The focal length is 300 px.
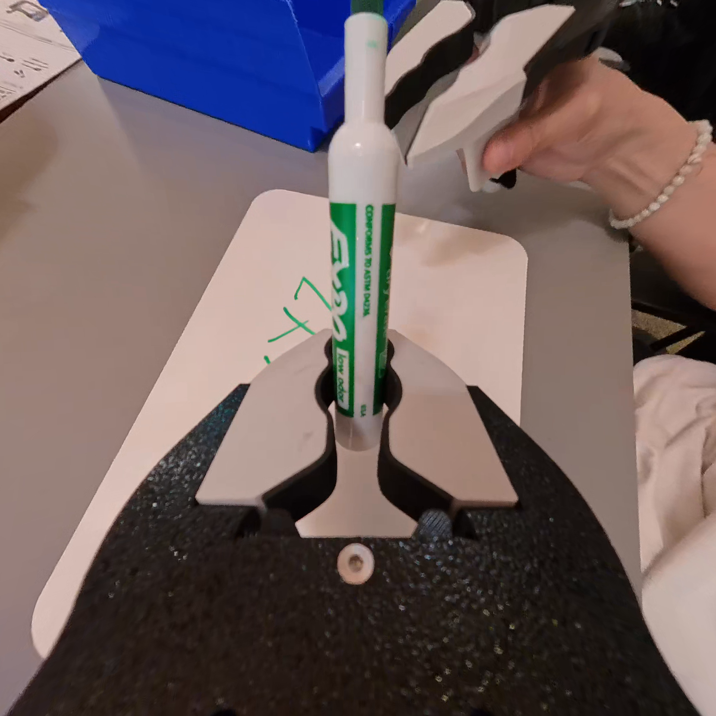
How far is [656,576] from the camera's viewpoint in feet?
0.636

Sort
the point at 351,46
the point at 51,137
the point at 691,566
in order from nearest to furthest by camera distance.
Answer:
1. the point at 351,46
2. the point at 691,566
3. the point at 51,137

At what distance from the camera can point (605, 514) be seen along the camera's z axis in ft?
0.563

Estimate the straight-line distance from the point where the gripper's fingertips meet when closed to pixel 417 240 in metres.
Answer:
0.140

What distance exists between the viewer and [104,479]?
0.172m

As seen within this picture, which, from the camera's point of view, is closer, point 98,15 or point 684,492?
point 684,492

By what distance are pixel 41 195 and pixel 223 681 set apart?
14.75 inches

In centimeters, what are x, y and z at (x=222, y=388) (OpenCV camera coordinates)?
(-8.8, 2.0, 19.4)

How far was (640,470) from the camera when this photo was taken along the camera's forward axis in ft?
0.742

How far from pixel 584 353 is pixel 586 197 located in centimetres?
15.7

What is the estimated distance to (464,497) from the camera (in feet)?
0.205

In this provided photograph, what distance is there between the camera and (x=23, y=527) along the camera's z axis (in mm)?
162

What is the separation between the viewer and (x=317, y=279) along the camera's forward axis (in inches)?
8.94

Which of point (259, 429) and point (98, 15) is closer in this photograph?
point (259, 429)

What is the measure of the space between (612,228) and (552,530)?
30.2 centimetres

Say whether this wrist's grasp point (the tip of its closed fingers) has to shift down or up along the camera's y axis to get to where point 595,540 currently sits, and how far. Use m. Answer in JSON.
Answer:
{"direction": "down", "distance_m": 0.045}

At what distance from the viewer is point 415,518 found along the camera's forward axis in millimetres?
74

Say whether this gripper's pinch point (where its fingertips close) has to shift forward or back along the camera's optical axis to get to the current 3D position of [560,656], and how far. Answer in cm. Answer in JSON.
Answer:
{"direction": "back", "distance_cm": 10.3}

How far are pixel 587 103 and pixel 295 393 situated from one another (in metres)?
0.227

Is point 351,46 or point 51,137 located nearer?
point 351,46

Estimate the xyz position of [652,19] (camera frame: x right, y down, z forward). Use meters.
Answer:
(0.574, -0.660, 0.586)

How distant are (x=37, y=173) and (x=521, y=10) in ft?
1.245

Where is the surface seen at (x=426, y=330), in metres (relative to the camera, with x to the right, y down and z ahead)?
(0.049, -0.020, 0.213)

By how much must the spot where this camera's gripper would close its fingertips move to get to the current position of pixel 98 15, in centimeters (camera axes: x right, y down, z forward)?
(-21.7, -27.6, 10.9)

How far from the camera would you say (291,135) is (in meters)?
0.275

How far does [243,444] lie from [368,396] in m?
0.041

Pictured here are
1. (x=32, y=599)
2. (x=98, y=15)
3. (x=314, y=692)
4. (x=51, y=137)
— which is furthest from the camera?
(x=51, y=137)
